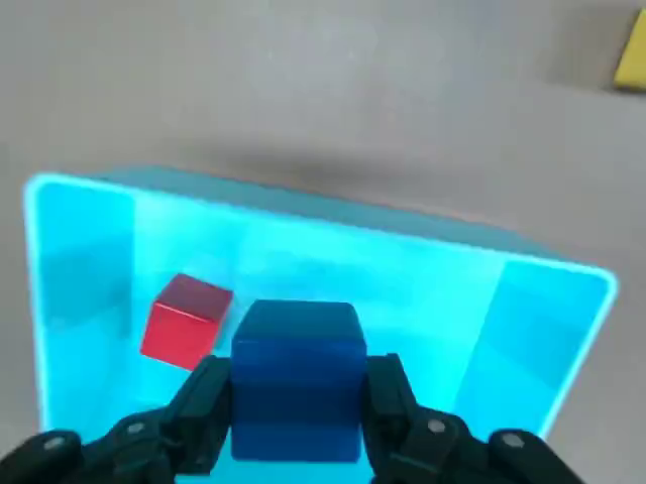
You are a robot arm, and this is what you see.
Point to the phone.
I'd need a view that shows the phone, and this one doesn't.
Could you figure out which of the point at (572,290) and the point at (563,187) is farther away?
I think the point at (563,187).
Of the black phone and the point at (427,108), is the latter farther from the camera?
This image doesn't seem to have a black phone in it.
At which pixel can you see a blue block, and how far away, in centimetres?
(299,378), 12.4 cm
